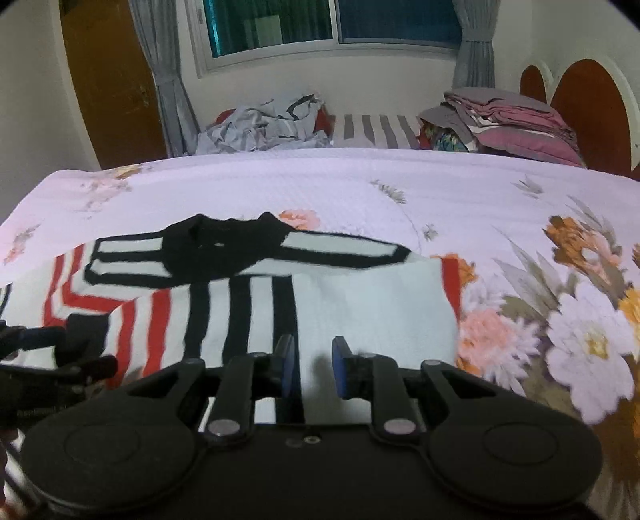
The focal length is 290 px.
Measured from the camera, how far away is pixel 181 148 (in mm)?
1721

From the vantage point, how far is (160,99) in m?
1.516

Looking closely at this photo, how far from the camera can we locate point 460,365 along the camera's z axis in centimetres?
19.3

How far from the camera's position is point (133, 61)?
55.00 inches

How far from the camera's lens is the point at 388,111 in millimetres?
1566

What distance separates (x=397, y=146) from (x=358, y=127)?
1.036 feet

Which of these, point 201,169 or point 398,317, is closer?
point 398,317

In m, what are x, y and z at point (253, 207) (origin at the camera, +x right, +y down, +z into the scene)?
(-0.077, -0.081, 0.367)

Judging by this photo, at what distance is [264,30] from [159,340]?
6.329ft

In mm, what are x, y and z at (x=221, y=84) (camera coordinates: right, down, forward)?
(-584, -1192, 1564)

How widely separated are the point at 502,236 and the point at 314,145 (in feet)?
3.197

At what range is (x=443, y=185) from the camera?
0.366 metres

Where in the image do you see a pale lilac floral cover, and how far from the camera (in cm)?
(440, 192), 35.4 cm

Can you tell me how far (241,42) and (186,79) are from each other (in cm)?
44.0

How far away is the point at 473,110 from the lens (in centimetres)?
83.5

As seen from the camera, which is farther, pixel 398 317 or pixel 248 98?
pixel 248 98

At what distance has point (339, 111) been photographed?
1609mm

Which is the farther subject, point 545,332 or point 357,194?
point 357,194

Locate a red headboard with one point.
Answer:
[592, 108]
